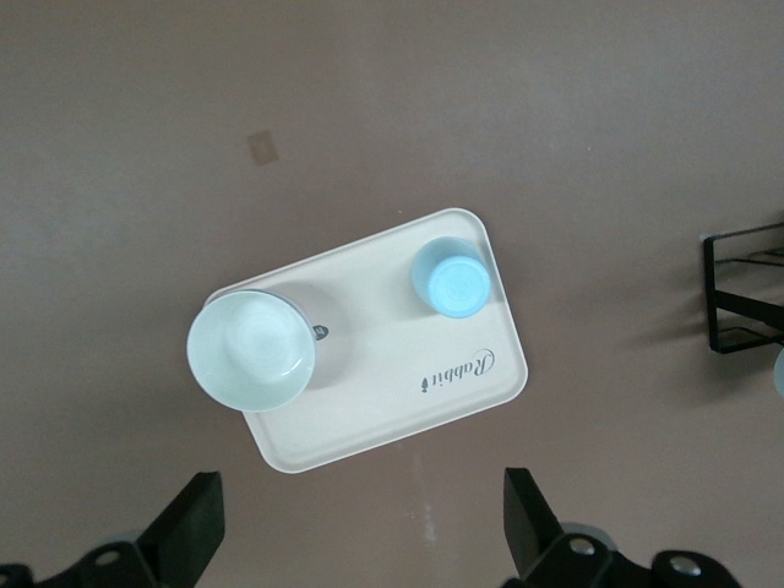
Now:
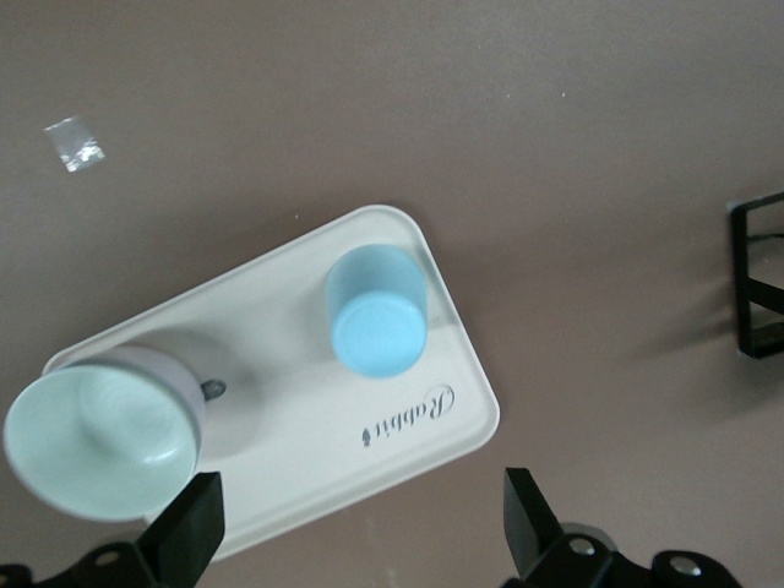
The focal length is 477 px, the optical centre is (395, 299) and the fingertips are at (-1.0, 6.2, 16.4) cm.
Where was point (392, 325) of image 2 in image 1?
[470, 279]
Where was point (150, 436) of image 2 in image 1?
[270, 359]
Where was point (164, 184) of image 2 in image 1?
[315, 180]
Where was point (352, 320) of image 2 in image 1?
[443, 273]
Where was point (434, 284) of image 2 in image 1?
[489, 271]
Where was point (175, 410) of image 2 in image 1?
[295, 341]
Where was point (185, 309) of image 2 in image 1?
[312, 268]
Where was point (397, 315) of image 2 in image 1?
[474, 273]
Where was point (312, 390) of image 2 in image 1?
[390, 342]
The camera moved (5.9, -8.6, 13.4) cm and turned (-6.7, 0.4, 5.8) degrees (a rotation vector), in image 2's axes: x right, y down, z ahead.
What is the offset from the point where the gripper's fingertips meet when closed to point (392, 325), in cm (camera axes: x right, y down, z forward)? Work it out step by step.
Match in image 1: (470, 279)
Lens distortion: small
Without the rotation = (470, 279) rotated by (6.7, -0.4, -5.8) degrees = (462, 215)
Shift in y = 215 - 325 = -110 px
Pixels from centre = 215 - 299 = -84 px
Depth = (focal length * move down - pixels from centre * move ahead) / shift = (477 * (-8.6) - (-84) * 13.4) / (-110) = (-4102.2 - (-1125.6)) / (-110) = -2976.6 / (-110) = 27.1 cm
Right of the camera = (x - centre x) * depth / focal length = (392 - 395) * 27.1 / 477 = -0.2 cm
Down from the camera = (y - centre y) * depth / focal length = (325 - 299) * 27.1 / 477 = 1.5 cm
From the fingertips = (right, down, depth) - fingertips = (-0.2, 1.5, 27.1) - (-1.0, 6.2, 16.4) = (0.8, -4.7, 10.7) cm
Between the fingers? no
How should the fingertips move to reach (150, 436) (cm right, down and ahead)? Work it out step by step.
Match in image 1: (270, 359)
Lens distortion: small
Without the rotation = (270, 359) rotated by (6.7, -0.4, -5.8) degrees = (271, 315)
Shift in x = 271 - 150 = 121 px
Pixels from centre = 271 - 395 = -124 px
Depth = (focal length * move right - pixels from centre * move ahead) / shift = (477 * 5.9 - (-124) * 13.4) / 121 = (2814.3 - (-1661.6)) / 121 = 4475.9 / 121 = 37.0 cm
Right of the camera ~ -19.3 cm
Down from the camera ~ 10.8 cm
From the fingertips = (right, down, depth) - fingertips = (-19.3, 10.8, 37.0) - (-1.0, 6.2, 16.4) = (-18.3, 4.6, 20.6) cm
Between the fingers? no
